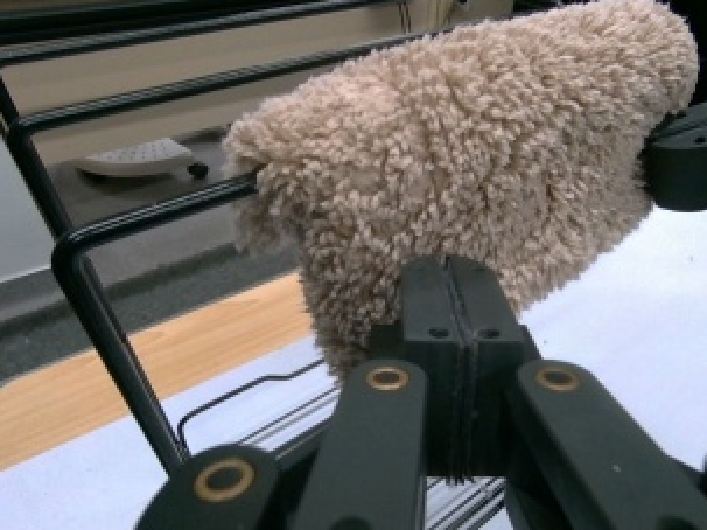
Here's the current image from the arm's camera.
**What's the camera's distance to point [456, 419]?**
0.079 metres

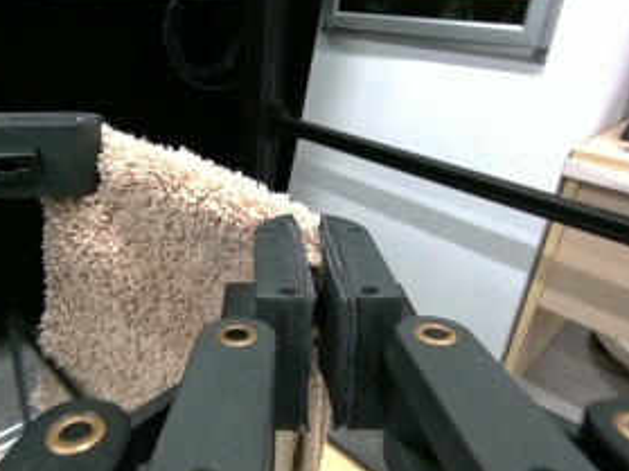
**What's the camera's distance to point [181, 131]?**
1.373 metres

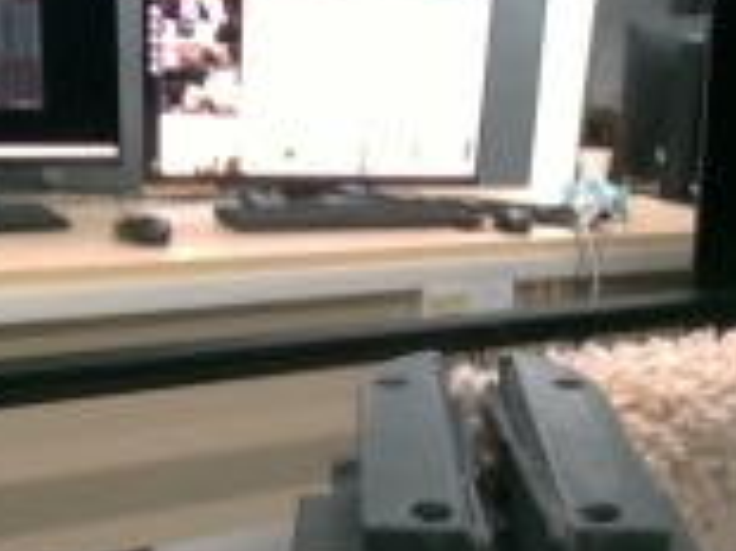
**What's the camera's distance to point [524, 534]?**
0.087 metres

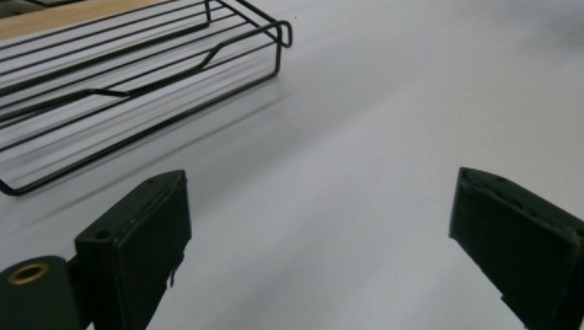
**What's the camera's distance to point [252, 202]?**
0.187 metres

